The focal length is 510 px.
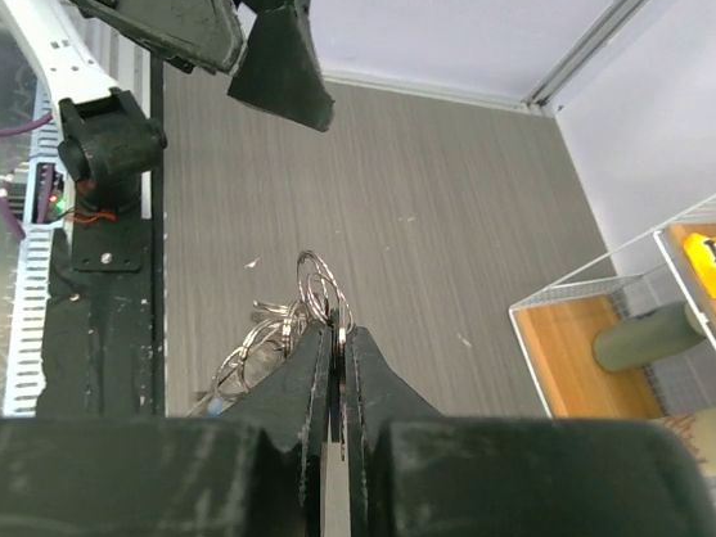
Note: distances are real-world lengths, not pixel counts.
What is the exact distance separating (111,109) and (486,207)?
53.9 cm

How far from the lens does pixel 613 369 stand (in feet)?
2.31

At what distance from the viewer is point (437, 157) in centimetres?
79.2

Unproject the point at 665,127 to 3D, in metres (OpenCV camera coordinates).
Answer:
(0.470, -0.215, 0.775)

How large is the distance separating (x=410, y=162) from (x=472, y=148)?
131mm

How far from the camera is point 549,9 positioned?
814 millimetres

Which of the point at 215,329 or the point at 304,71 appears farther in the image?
the point at 215,329

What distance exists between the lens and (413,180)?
2.467ft

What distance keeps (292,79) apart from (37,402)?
38.9 centimetres

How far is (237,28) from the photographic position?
0.662ft

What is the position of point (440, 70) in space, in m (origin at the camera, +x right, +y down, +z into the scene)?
(0.146, -0.353, 0.899)

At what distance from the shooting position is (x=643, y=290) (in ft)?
2.50

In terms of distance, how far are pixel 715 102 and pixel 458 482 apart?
0.87m

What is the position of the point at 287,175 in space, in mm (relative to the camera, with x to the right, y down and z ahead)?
(-95, -124, 672)

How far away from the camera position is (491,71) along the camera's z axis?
920 mm

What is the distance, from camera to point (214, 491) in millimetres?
31

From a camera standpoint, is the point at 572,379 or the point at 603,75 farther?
the point at 603,75

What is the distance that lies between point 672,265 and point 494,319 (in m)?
0.24

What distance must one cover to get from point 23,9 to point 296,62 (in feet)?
1.16

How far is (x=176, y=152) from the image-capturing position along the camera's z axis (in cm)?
62.6

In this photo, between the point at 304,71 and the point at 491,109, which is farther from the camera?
the point at 491,109

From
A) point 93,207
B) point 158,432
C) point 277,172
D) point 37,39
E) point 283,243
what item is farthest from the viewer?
point 277,172

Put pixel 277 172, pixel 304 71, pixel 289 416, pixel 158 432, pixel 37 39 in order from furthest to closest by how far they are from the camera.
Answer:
pixel 277 172, pixel 37 39, pixel 304 71, pixel 289 416, pixel 158 432
